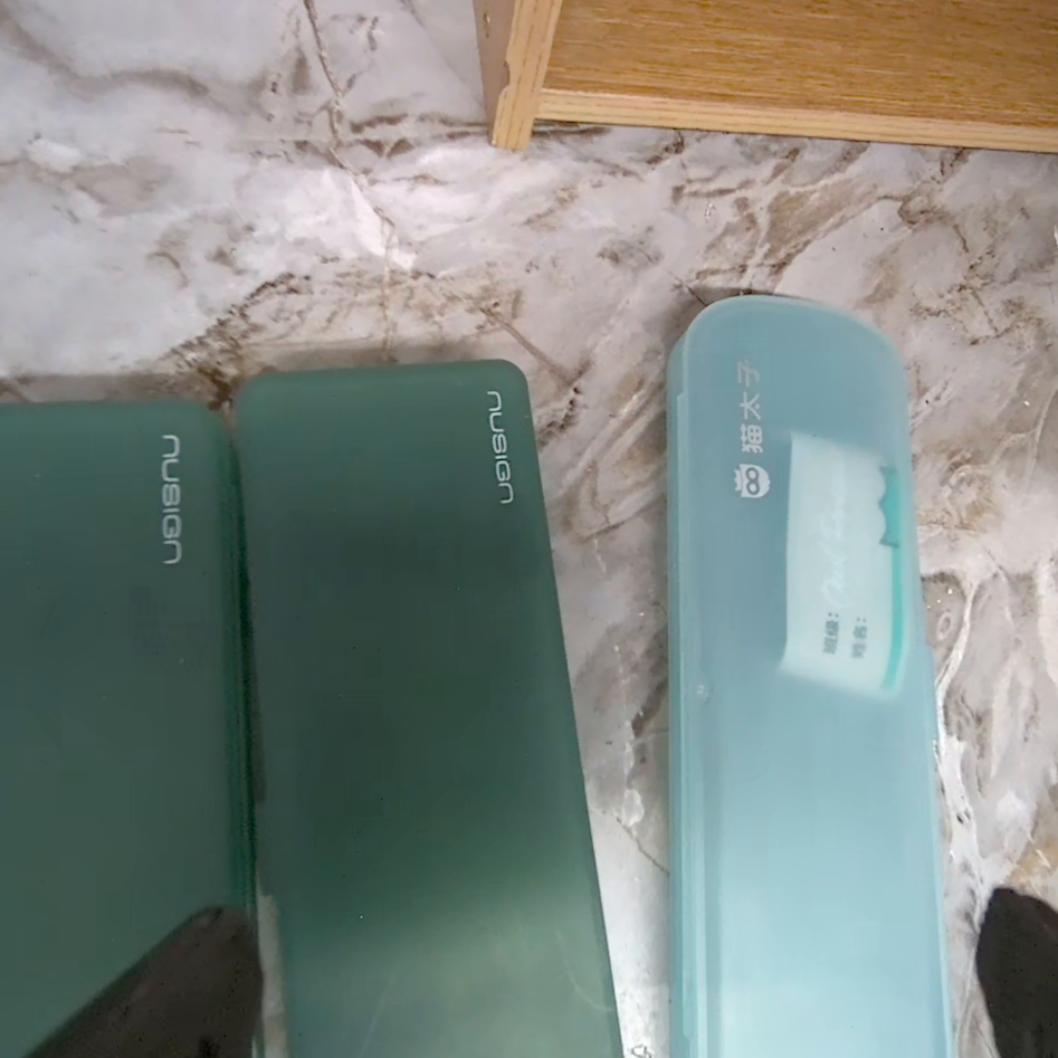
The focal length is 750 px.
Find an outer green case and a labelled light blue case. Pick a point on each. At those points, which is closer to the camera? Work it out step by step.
Outer green case: pixel (427, 857), depth ≈ 16.3 cm
Labelled light blue case: pixel (807, 913), depth ≈ 19.3 cm
Compare the depths: 16.3 < 19.3
Closer to the camera: outer green case
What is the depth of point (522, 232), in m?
0.225
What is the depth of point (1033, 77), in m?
0.268
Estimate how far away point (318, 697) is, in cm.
16.3
